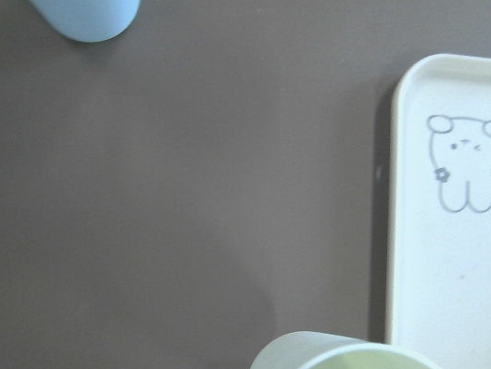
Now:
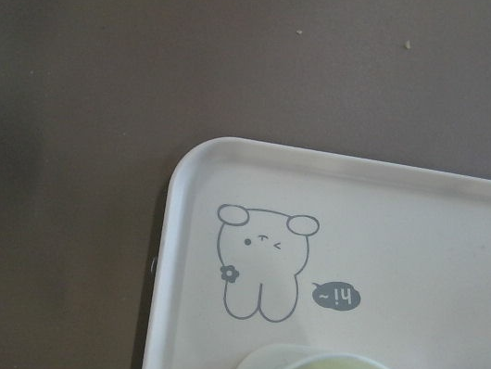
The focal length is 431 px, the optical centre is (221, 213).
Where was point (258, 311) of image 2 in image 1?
[467, 205]
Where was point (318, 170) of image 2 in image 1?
out of view
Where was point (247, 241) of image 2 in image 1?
[453, 146]
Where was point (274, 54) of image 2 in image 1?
out of view
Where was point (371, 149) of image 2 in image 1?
out of view
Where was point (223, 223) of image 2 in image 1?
[433, 132]
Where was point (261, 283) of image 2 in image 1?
[468, 180]
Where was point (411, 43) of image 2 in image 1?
out of view
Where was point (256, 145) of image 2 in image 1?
[459, 59]
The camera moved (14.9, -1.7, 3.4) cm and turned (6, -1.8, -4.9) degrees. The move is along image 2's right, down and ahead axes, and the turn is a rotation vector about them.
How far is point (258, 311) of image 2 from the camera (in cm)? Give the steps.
In image 1: (467, 205)
Lens distortion: small
Without the rotation = (467, 205) rotated by (-6, 1.8, 4.9) degrees = (485, 273)
Disparity in x = 485 - 258 = 227 px
Pixels from centre = 485 - 221 = 264 px
Depth = (focal length * move right - pixels from centre * move ahead) / disparity = (431 * 14.9 - 264 * 3.4) / 227 = (6421.9 - 897.6) / 227 = 5524.3 / 227 = 24.3 cm
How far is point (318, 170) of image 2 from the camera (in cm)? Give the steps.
In image 1: out of view, so can't triangulate
Depth: about 25.7 cm
